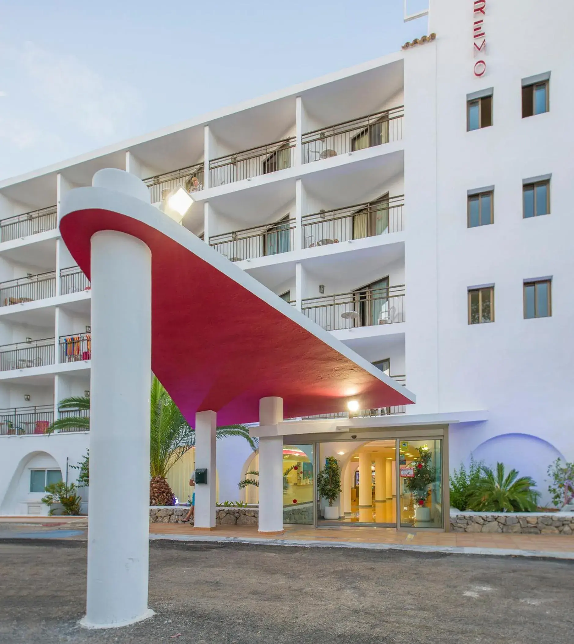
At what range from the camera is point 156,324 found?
1024 centimetres

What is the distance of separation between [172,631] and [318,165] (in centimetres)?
2073

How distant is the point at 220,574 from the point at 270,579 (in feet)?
2.98

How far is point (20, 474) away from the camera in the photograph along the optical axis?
3005 centimetres

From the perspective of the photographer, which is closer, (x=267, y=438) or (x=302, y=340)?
(x=302, y=340)

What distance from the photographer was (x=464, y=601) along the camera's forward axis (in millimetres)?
7812

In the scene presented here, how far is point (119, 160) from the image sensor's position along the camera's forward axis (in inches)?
1227

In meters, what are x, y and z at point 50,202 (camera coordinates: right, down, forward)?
(-12.80, -6.45, 35.62)

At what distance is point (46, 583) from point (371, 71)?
67.2ft

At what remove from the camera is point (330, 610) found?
24.2ft

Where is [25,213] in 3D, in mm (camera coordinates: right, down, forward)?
(-13091, -5411, 32938)

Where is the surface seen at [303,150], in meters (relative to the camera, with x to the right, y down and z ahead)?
(0.67, -6.86, 26.31)

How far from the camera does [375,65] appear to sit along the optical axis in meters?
23.8

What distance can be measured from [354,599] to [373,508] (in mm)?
13855

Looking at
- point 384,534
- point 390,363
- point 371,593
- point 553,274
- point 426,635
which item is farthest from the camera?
point 390,363

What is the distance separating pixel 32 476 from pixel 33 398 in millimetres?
5158

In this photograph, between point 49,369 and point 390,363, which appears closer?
point 390,363

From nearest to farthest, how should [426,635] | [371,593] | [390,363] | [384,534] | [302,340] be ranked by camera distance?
1. [426,635]
2. [371,593]
3. [302,340]
4. [384,534]
5. [390,363]

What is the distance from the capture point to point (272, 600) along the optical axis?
7.90 meters

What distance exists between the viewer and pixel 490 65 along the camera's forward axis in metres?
21.5

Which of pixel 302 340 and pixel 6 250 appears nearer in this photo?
pixel 302 340

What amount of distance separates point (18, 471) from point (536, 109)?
25850mm

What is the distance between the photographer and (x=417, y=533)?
15.4m
